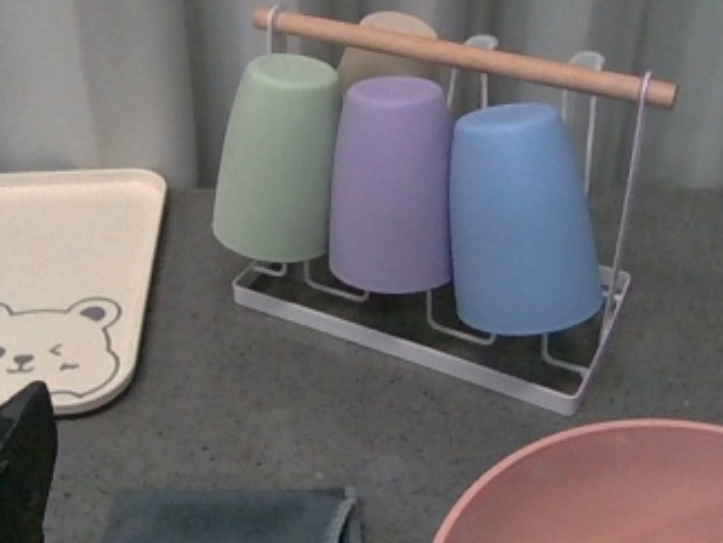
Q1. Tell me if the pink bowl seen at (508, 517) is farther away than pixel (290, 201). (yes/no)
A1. no

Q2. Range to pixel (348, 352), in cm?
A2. Estimated at 55.4 centimetres.

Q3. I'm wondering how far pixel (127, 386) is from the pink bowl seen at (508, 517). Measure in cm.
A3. Roughly 26.6 centimetres in a straight line.

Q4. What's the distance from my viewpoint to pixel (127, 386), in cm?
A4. The camera is 52.8 centimetres from pixel (127, 386).

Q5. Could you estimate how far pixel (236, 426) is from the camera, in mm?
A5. It's 502 millimetres away.

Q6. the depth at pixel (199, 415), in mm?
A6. Close to 508 millimetres.

